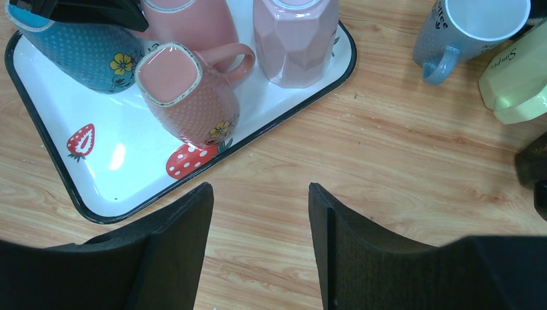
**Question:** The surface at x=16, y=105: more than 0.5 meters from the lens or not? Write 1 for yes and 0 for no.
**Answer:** 0

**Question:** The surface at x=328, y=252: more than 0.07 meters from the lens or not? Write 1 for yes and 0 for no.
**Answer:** 1

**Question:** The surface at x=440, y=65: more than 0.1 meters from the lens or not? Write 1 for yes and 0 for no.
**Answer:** 1

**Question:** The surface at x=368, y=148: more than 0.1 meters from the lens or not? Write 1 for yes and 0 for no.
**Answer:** 1

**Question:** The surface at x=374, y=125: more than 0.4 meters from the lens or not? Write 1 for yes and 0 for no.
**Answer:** 0

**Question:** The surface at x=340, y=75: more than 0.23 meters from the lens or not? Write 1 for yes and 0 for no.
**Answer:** 1

